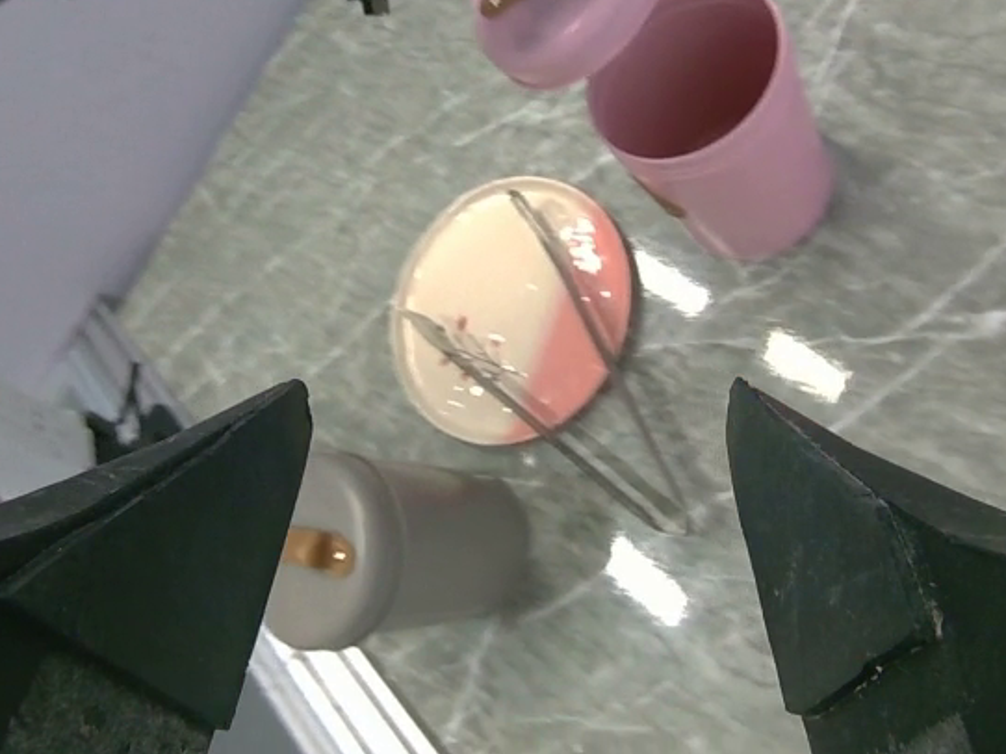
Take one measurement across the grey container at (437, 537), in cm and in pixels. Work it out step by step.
Physical span ~ 9.3 cm
Edges: (391, 628), (414, 464)
Apparent span = sqrt((414 - 391)**2 + (628 - 464)**2) = 166 px
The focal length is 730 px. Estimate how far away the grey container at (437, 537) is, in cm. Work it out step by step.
Depth = focal length * physical span / apparent span = 730 * 9.3 / 166 = 40.9 cm
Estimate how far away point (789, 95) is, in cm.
36.1
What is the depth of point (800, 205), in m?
0.444
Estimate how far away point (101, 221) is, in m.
0.802
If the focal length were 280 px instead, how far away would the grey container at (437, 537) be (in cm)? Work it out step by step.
Depth = focal length * physical span / apparent span = 280 * 9.3 / 166 = 15.7 cm
